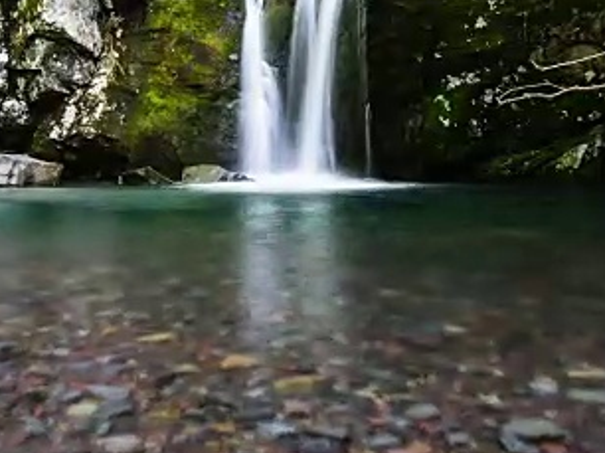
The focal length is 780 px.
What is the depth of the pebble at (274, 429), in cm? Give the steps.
Edge pixels: (256, 431), (296, 427)
True size ~ 10.5 cm
Size in the image = sqrt((296 - 256)**2 + (431 - 427)**2) = 40 px
Distance from the camera = focal length * true size / size in the image = 780 * 10.5 / 40 = 204.8 cm
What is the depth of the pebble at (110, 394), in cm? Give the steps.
Edge pixels: (87, 390), (129, 393)
True size ~ 12.5 cm
Size in the image = sqrt((129 - 87)**2 + (393 - 390)**2) = 42 px
Distance from the camera = focal length * true size / size in the image = 780 * 12.5 / 42 = 232.1 cm
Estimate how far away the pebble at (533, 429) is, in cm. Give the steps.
Edge pixels: (501, 429), (563, 429)
True size ~ 16.1 cm
Size in the image = 563 - 501 = 62 px
Distance from the camera = focal length * true size / size in the image = 780 * 16.1 / 62 = 202.5 cm
